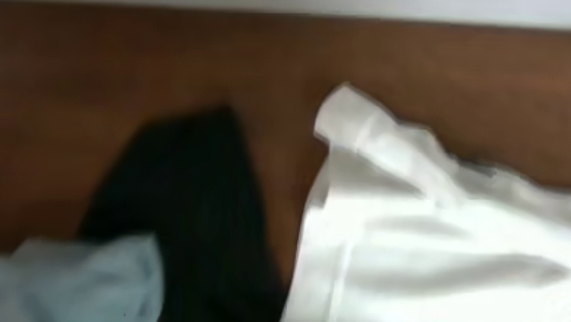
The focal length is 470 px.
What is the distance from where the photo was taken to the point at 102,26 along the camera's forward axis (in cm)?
32.3

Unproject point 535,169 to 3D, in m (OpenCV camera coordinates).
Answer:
(0.120, 0.004, 0.213)

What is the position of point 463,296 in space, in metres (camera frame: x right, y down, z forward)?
(0.081, 0.061, 0.203)

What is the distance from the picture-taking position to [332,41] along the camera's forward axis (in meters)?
0.265

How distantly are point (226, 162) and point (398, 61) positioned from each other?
4.18 inches

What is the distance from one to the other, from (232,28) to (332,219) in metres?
0.133

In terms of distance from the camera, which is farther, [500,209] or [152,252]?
[152,252]

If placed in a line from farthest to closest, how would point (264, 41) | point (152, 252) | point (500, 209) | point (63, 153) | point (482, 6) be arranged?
point (63, 153), point (264, 41), point (152, 252), point (482, 6), point (500, 209)

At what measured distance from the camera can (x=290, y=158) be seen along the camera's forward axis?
0.849 ft

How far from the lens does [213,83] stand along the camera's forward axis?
0.286 m

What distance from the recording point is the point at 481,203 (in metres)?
0.207

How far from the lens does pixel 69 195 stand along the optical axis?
0.995ft

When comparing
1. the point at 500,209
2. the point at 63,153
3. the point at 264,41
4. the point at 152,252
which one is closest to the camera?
the point at 500,209

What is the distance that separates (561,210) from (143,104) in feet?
0.784

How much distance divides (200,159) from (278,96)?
55mm

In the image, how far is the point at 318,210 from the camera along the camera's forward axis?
23.3 cm

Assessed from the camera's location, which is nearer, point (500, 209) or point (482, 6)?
point (500, 209)

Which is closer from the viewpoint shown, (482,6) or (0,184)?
(482,6)

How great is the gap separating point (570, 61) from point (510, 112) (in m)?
0.039

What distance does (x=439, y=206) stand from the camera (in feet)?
0.696

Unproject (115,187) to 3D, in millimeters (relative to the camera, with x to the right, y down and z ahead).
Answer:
(-93, 15, 280)

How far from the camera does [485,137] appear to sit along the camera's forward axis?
225 millimetres

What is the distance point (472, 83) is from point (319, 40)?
0.289 ft
